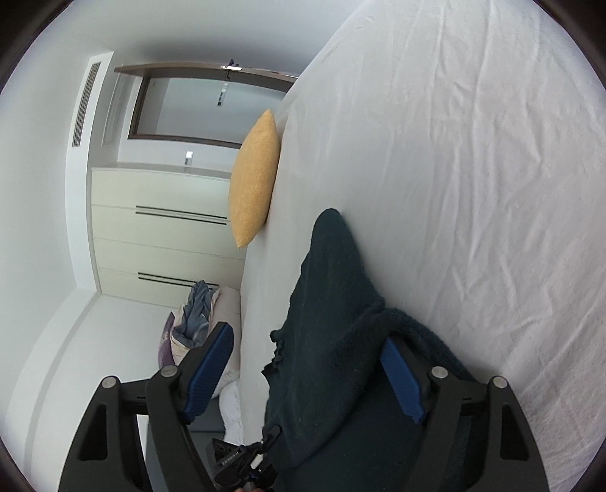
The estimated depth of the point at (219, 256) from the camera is 229.0 cm.
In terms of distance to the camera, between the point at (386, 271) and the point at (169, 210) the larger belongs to the point at (169, 210).
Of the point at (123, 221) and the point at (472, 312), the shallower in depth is the point at (472, 312).
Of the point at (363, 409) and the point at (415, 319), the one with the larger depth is the point at (363, 409).
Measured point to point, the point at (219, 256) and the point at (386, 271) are 236.5 cm apart.
